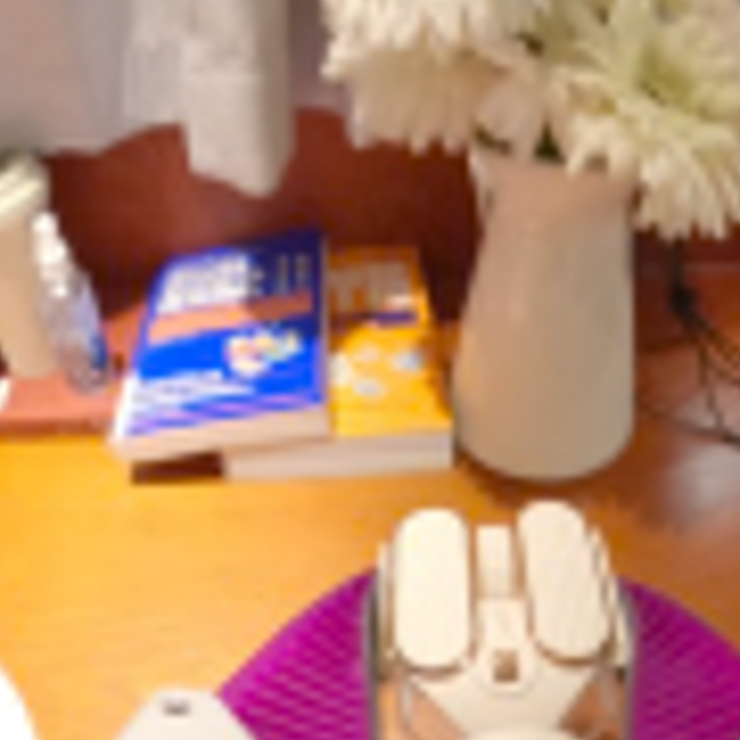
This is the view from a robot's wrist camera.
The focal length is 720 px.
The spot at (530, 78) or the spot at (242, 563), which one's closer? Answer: the spot at (530, 78)
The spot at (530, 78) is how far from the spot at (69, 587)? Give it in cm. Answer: 38.5cm
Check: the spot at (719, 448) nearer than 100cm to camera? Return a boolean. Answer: true
